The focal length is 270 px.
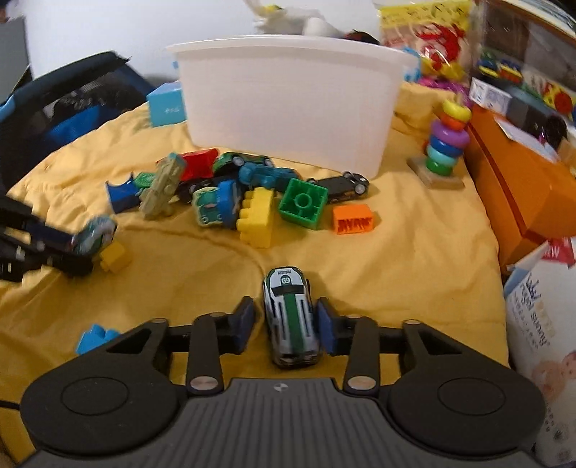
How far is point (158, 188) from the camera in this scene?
0.711 ft

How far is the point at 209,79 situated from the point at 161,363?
0.283 m

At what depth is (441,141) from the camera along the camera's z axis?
0.256m

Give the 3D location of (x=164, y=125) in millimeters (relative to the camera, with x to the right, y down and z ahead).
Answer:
(-196, -189, 375)

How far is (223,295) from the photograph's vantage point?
6.66 inches

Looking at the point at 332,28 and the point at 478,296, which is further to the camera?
the point at 332,28

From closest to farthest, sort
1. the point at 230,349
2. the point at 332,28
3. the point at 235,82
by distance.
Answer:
the point at 230,349
the point at 235,82
the point at 332,28

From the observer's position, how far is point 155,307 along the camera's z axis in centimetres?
16.0

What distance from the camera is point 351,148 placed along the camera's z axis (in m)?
0.254

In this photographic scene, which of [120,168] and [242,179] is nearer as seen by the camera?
[242,179]

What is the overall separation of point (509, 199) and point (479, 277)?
110mm

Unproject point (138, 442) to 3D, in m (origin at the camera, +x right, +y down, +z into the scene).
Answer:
(-0.027, 0.037, 0.034)

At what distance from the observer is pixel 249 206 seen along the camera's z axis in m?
0.207

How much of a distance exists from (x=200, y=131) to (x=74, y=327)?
263 millimetres

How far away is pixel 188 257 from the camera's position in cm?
19.1

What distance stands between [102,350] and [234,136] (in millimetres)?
280

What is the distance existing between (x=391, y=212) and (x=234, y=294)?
15.1 centimetres

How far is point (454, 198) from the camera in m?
0.260

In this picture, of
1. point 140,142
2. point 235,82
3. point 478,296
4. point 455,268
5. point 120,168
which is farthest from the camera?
point 140,142

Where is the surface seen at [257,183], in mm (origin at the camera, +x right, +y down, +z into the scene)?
(-23, -48, 217)

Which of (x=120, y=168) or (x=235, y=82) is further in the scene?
(x=120, y=168)

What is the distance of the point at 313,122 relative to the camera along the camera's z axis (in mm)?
249

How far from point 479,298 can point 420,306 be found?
5.3 centimetres
